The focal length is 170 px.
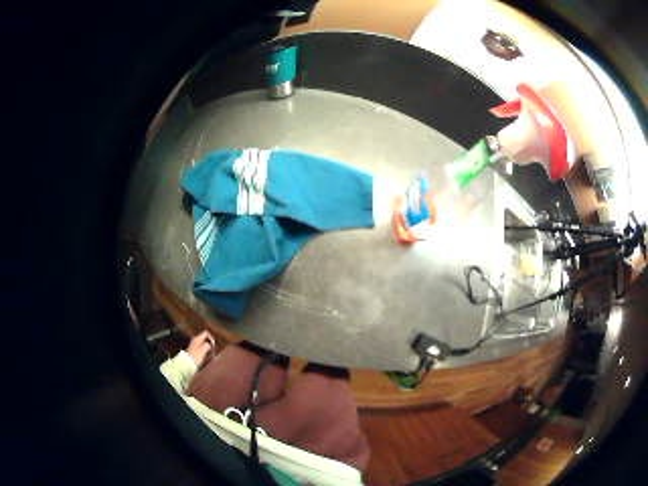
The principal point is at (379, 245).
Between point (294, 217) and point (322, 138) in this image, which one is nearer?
point (294, 217)

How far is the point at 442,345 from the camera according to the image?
27.7cm

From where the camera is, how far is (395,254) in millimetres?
295

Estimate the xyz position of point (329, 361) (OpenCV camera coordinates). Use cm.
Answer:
(-9.1, 20.9, 24.0)

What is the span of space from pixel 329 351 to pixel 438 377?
1.415 metres

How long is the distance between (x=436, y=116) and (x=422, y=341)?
53.8cm

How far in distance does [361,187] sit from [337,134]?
0.511ft

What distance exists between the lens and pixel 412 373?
288mm

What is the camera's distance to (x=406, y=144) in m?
0.342

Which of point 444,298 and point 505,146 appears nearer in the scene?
point 505,146

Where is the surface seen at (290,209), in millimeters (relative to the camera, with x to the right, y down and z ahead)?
(-133, -53, 221)

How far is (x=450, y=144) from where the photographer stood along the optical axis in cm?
38.6

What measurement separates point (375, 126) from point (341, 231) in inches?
10.68

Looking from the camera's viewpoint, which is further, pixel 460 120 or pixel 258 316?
pixel 460 120

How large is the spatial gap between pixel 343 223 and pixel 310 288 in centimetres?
12.1

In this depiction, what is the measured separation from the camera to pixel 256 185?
20.7cm

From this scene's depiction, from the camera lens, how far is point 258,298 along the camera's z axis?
0.743 feet

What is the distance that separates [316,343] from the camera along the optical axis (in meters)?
0.241

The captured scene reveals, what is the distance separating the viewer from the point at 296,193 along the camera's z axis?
249mm

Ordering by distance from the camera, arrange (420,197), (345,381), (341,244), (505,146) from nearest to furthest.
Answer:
(505,146) < (420,197) < (341,244) < (345,381)

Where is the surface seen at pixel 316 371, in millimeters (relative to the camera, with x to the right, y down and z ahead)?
(-183, 367, 366)

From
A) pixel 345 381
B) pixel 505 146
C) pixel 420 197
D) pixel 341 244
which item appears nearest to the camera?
pixel 505 146

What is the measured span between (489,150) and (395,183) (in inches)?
8.26
